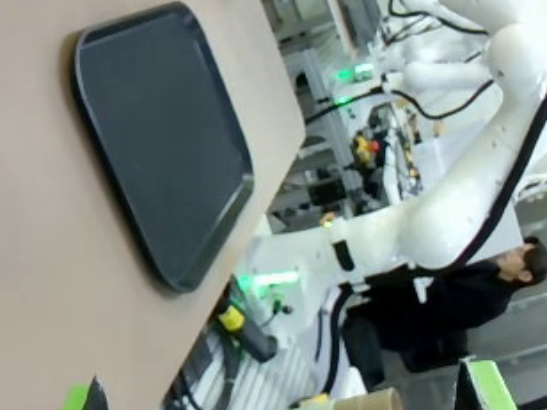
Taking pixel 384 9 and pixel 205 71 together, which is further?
pixel 384 9

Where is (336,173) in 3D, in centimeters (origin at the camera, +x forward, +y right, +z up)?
(266.8, 26.1, 13.0)

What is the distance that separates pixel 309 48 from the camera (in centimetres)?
280.2

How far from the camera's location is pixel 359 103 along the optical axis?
8.539 ft

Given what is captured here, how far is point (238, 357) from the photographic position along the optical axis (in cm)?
102.4

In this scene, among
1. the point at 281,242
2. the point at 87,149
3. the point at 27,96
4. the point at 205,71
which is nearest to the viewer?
the point at 27,96

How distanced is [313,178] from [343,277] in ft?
5.70

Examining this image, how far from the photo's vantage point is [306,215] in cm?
284.8

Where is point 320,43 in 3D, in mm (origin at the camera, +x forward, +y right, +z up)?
(2884, 218, 733)

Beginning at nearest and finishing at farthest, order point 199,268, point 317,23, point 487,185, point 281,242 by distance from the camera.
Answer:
point 199,268
point 487,185
point 281,242
point 317,23

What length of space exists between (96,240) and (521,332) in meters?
4.25

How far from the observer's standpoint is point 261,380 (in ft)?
3.59

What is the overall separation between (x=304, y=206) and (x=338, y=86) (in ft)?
1.81

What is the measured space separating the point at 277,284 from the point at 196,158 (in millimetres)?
447

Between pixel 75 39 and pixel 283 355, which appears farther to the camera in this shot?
pixel 283 355

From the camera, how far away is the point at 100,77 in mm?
564

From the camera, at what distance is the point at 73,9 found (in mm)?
549

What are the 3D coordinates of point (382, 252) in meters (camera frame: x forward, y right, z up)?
(1.087, 0.185, -0.082)

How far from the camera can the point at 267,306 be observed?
3.641ft

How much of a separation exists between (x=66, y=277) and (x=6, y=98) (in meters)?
0.14

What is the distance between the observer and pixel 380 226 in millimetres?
1094

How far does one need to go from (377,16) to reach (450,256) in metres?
1.86
